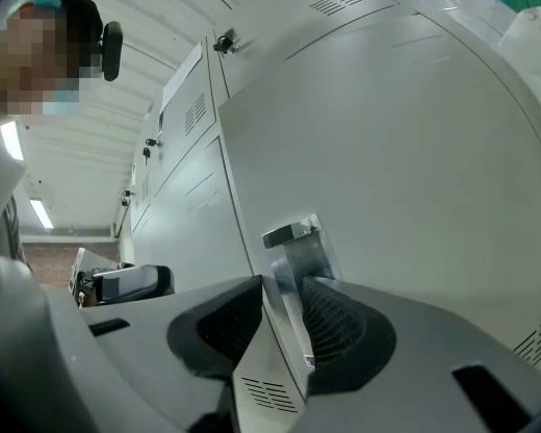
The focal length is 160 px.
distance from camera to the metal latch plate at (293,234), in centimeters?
10.5 centimeters
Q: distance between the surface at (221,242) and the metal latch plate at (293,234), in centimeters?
10.6 centimeters
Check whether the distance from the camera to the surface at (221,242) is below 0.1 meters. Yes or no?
no
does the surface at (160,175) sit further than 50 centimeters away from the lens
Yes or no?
no
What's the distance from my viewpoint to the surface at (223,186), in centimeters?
17.9 centimeters
